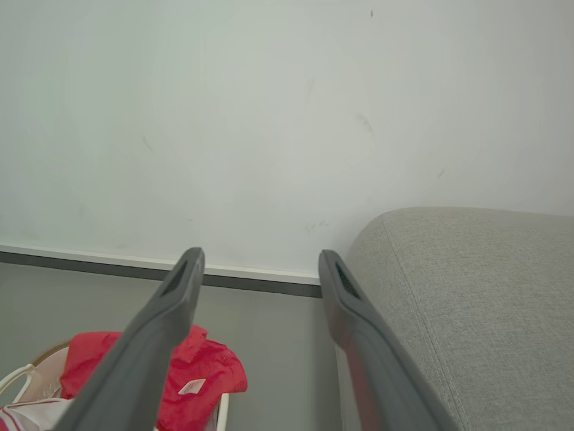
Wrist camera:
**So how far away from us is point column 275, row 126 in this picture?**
approximately 56.4 cm

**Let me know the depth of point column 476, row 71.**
approximately 50.4 cm

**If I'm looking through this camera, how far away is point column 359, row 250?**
approximately 46.8 cm

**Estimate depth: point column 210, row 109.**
approximately 55.5 cm

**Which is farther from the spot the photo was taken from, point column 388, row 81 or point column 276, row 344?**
point column 276, row 344

